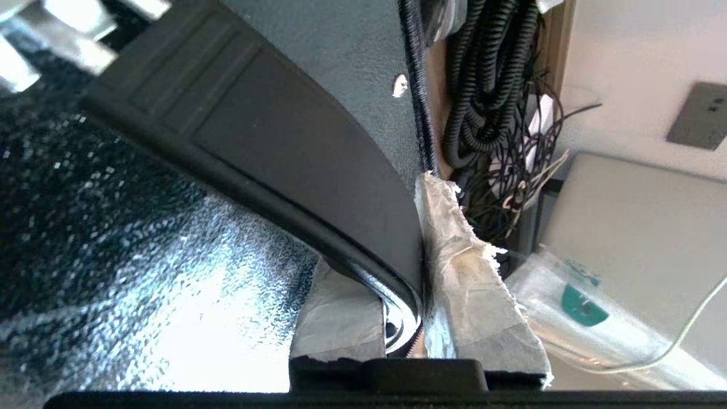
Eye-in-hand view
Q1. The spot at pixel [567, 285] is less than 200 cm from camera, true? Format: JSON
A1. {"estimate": true}

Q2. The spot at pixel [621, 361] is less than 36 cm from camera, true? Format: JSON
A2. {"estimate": false}

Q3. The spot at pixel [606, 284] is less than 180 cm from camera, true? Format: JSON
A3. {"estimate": true}

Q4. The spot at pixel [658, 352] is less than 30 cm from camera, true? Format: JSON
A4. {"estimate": false}

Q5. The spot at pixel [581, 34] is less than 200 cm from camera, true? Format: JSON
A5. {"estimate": true}

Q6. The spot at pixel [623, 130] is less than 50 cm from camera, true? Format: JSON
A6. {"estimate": false}

